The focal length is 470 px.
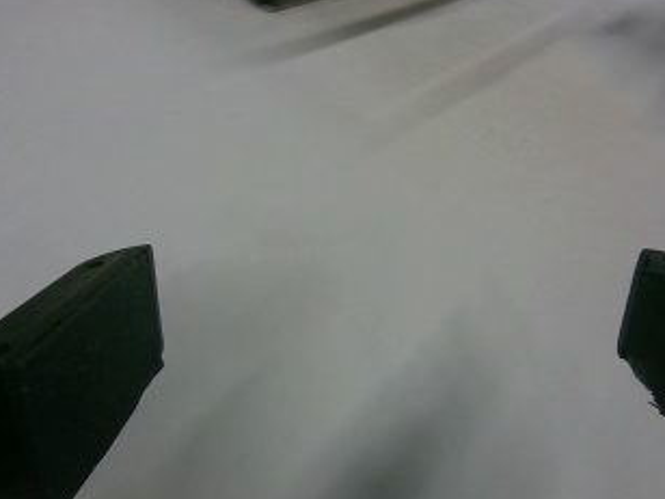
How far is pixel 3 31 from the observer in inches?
7.65

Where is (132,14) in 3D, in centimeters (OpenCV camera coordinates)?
(-9.5, -11.2, 22.3)

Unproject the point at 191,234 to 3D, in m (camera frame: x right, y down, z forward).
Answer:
(-0.045, -0.005, 0.152)

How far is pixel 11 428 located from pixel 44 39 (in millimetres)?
195

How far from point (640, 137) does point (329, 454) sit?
0.839 feet

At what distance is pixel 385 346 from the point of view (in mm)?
141

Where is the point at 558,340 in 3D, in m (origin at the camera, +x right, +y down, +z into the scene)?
(0.077, 0.031, 0.156)

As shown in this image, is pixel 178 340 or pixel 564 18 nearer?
pixel 178 340

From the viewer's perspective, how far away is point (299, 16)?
25.7 centimetres

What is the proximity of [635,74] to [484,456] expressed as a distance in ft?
1.017

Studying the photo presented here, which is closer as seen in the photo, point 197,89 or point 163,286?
point 163,286

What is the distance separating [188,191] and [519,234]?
0.417ft

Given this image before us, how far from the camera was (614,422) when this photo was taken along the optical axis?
0.465 ft

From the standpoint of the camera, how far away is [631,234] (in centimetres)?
20.2

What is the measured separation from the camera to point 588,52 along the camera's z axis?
0.319 metres

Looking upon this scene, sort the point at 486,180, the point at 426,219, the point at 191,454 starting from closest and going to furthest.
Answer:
the point at 191,454 → the point at 426,219 → the point at 486,180

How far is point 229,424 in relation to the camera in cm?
11.8

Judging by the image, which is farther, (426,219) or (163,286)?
(426,219)

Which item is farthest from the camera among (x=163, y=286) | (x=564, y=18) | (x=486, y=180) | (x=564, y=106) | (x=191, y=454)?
(x=564, y=18)

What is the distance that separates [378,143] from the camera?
0.203m

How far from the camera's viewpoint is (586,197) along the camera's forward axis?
0.697ft

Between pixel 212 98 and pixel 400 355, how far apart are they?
131 millimetres

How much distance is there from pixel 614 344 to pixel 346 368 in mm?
99
